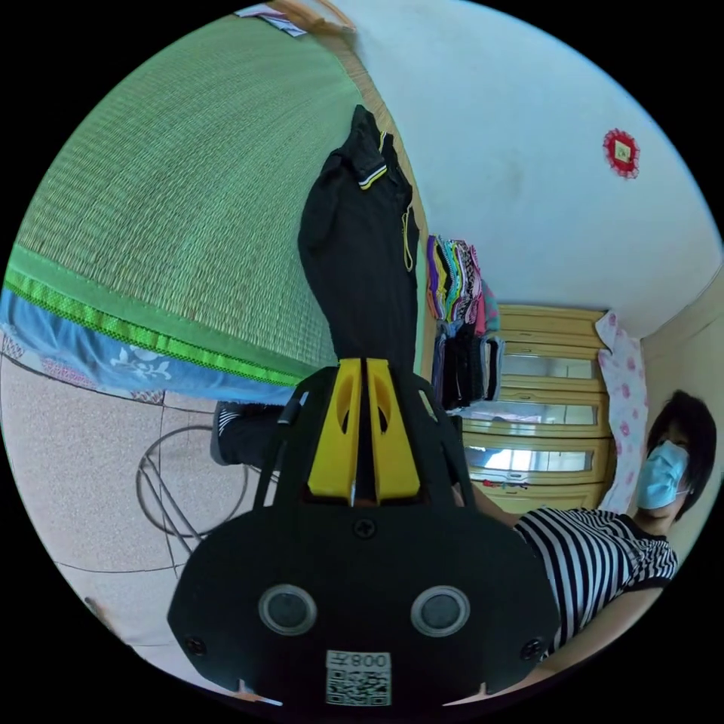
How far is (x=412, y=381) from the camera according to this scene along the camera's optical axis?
10.3 cm

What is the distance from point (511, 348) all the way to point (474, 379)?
63.7cm

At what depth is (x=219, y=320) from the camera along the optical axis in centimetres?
13.1

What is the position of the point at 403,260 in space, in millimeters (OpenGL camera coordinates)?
(105, 309, -562)

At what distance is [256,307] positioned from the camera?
0.161 metres

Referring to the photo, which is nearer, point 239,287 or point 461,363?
point 239,287

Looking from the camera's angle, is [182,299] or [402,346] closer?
[182,299]

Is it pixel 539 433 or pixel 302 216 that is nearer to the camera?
pixel 302 216

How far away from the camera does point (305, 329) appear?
0.220m

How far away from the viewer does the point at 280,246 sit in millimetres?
181

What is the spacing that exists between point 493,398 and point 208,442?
141.2 centimetres

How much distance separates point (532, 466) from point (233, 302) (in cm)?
193.4

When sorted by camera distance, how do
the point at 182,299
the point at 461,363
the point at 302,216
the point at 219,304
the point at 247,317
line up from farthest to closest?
the point at 461,363, the point at 302,216, the point at 247,317, the point at 219,304, the point at 182,299

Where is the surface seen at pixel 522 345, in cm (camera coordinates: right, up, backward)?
(124.6, 18.2, -142.5)

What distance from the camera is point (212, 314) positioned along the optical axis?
12.4cm

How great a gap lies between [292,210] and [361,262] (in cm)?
16.0

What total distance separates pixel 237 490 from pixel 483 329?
62.90 inches

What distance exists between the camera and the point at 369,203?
347 mm

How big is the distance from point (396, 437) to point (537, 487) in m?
1.900

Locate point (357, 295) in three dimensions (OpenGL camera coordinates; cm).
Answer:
(-1.4, 11.5, -32.5)

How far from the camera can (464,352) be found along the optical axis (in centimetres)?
121.0

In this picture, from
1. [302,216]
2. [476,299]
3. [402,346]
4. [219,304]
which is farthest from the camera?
[476,299]

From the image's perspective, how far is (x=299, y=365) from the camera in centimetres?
21.1
